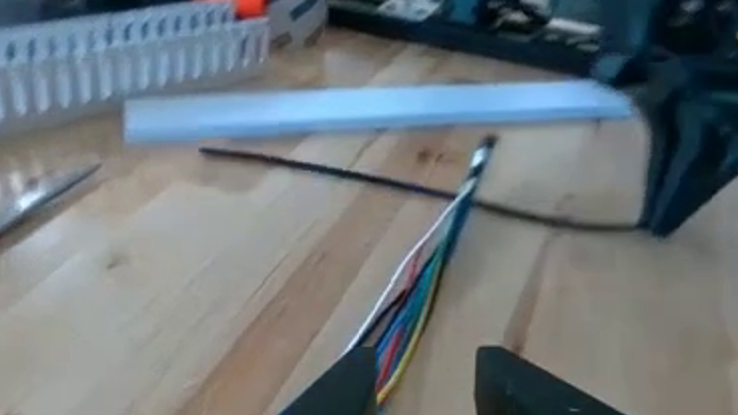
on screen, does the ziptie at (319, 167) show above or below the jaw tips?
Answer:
In the image, the ziptie at (319, 167) is above the jaw tips.
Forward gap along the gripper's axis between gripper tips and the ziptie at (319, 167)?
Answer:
Around 31.0 cm forward.
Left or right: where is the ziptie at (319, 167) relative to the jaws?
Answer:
That's left.
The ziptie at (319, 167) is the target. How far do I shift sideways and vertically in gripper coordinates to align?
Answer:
Move the gripper 3.9 cm left and 2.8 cm down.
